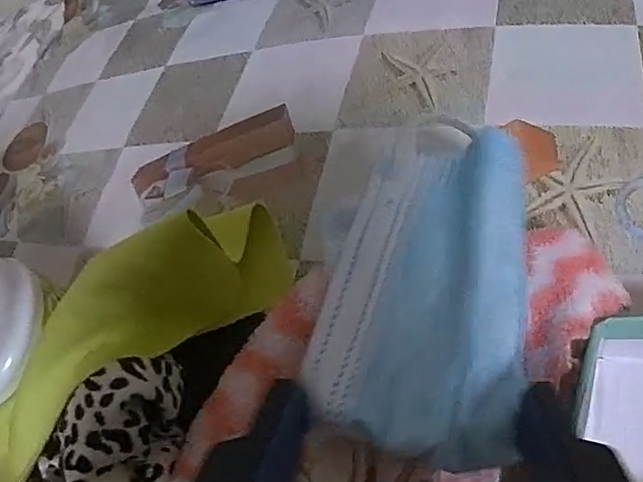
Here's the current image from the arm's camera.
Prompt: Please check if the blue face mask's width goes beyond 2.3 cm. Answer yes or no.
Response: yes

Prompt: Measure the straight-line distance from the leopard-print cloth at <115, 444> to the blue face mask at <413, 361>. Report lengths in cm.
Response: about 7.6 cm

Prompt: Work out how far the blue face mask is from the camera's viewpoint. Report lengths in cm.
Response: about 12.3 cm

